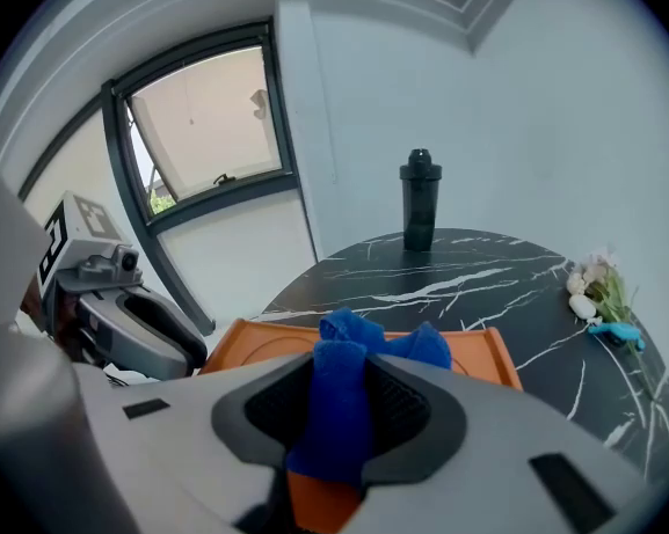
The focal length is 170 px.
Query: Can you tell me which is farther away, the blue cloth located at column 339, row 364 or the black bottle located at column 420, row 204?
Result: black bottle
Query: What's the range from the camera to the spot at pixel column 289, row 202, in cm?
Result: 89.5
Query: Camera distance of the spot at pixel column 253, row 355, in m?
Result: 0.147
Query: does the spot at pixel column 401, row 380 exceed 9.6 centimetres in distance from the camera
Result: No
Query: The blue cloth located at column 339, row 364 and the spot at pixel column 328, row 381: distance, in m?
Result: 0.012
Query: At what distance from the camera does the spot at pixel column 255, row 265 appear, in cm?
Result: 101.0
